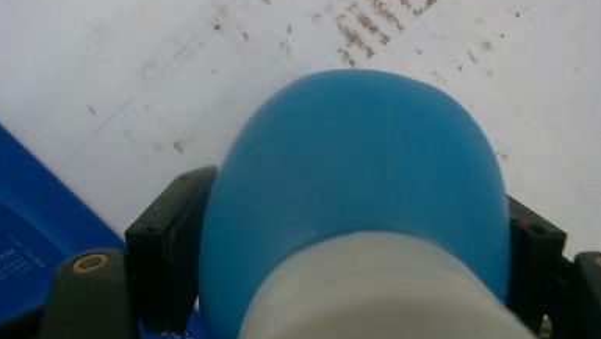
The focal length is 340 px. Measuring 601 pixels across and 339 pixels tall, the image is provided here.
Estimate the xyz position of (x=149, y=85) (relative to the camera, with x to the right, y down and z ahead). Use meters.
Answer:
(-0.094, -0.052, 0.208)

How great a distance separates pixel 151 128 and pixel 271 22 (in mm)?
100

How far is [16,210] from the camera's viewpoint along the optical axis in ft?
0.59

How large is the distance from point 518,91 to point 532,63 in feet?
0.06

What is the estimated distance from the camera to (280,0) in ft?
0.66

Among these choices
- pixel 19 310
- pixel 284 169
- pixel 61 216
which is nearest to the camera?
pixel 284 169

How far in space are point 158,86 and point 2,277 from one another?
125mm

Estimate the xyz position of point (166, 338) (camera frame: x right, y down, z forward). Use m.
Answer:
(-0.082, 0.103, 0.204)

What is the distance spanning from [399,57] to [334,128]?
0.16 meters

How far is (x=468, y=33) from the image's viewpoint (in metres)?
0.21

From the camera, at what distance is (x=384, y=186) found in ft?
0.23

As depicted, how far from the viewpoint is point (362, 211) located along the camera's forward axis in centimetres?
6.9

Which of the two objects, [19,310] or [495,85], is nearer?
[19,310]

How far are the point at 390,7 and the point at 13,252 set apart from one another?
0.796 ft

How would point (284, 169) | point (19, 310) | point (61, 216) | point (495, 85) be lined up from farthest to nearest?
point (495, 85) > point (61, 216) > point (19, 310) > point (284, 169)

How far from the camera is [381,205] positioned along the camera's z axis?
70 millimetres

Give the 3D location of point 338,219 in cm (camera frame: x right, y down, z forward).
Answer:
(0.8, 1.0, 6.8)

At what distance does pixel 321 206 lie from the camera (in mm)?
70

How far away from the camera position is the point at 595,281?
6.5cm

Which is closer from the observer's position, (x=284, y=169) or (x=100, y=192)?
(x=284, y=169)

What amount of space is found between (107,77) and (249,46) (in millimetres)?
91

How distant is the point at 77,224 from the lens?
0.21 m
